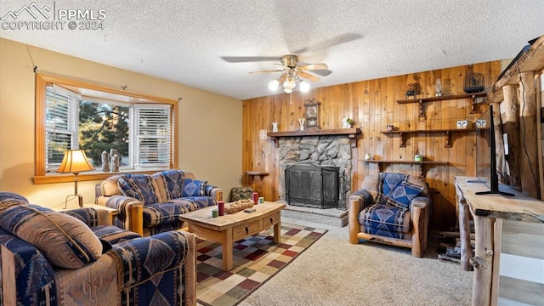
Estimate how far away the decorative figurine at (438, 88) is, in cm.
373.6
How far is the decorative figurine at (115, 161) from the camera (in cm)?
372.7
